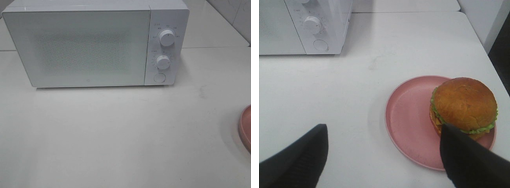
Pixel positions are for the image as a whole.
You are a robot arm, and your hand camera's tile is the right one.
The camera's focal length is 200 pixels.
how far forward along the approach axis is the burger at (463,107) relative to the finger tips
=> 16.8 cm.
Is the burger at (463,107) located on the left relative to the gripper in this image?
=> No.
